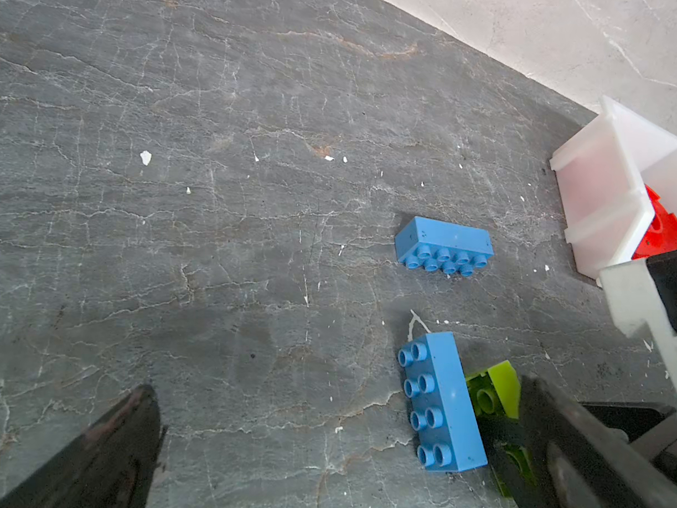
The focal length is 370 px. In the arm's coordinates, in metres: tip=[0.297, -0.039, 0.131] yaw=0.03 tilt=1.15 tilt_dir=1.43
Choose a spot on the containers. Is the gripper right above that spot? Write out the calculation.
Containers: pixel (603, 183)
Spot straight below the gripper: (255, 459)
Error right in the picture ≈ 0.281 m
Error up in the picture ≈ 0.200 m
Picture right, in the arm's axes = (cos(yaw), sin(yaw)) = (cos(0.03), sin(0.03)) = (1.000, 0.030)
Picture up, in the arm's axes = (-sin(yaw), cos(yaw)) = (-0.030, 1.000)
Move = error right × picture right + error up × picture up = 0.281 × (1.000, 0.030) + 0.200 × (-0.030, 1.000) = (0.275, 0.208) m
Target = tip + move = (0.297, -0.039) + (0.275, 0.208) = (0.572, 0.169) m
Length of the move = √(0.275² + 0.208²) = 0.345 m
Lined up (within 0.02 m)? 0.345 ≥ 0.02, so no
